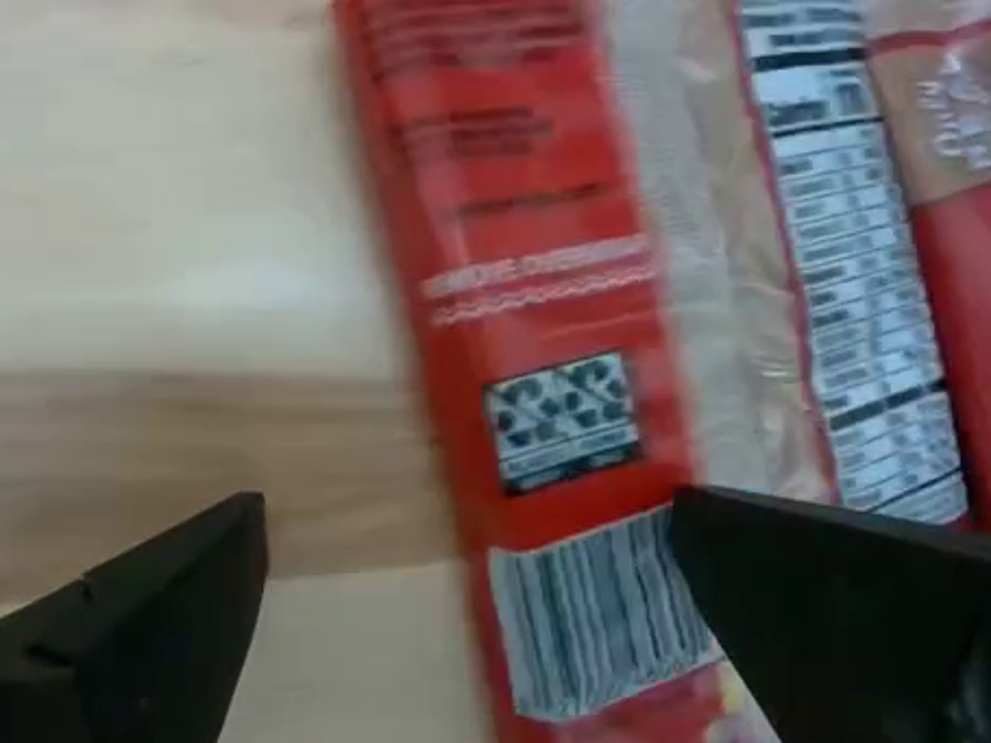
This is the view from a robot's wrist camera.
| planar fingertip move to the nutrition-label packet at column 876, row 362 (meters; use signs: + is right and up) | (+0.078, +0.018) |
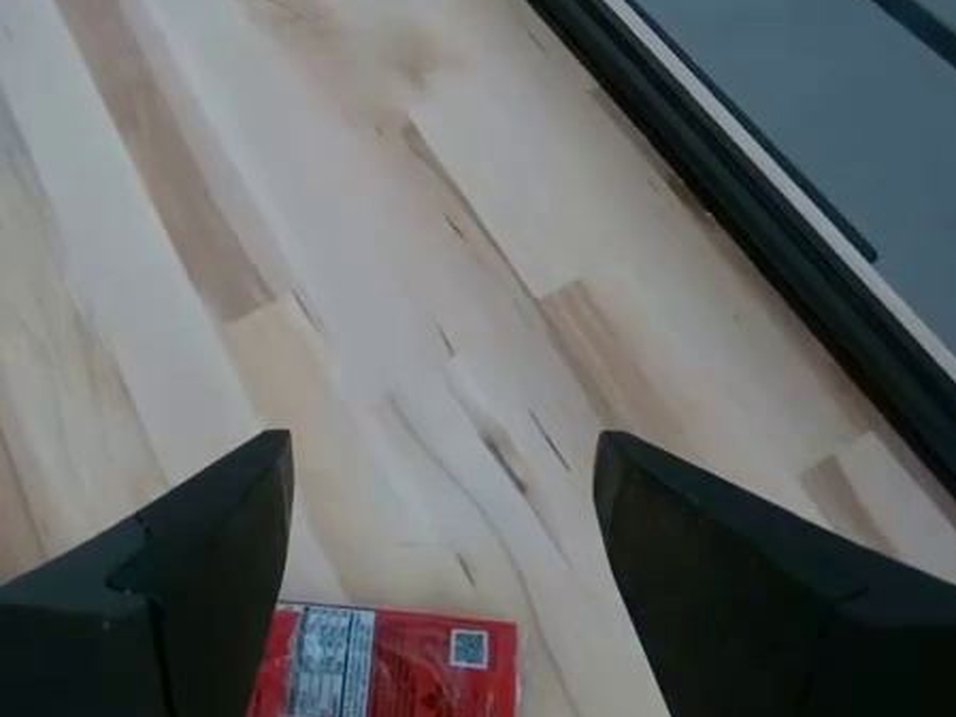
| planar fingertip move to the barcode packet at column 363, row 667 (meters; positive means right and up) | (-0.016, -0.136) |
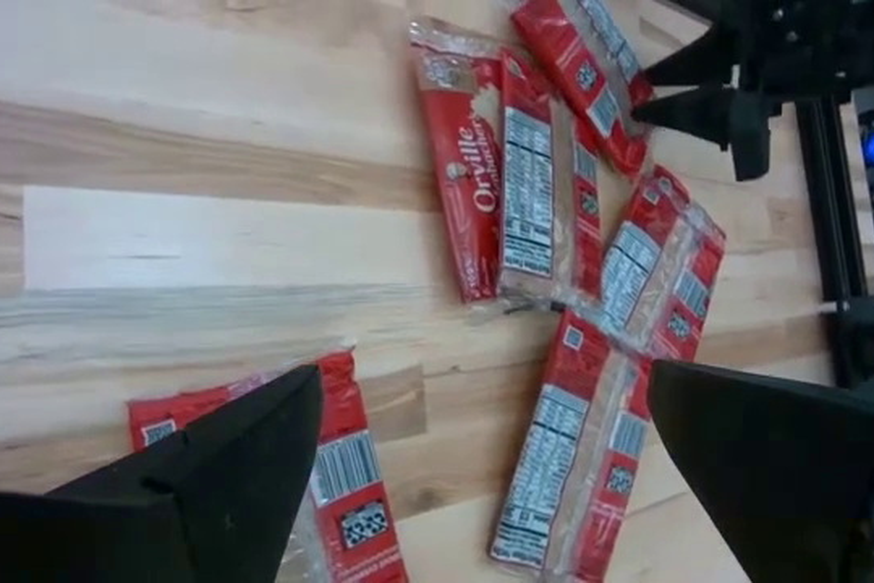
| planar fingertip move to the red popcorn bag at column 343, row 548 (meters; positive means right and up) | (-0.057, -0.153) |
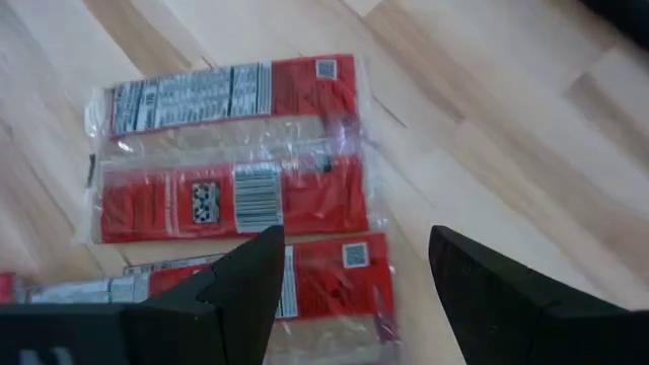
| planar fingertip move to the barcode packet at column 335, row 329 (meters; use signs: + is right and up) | (-0.006, -0.079) |
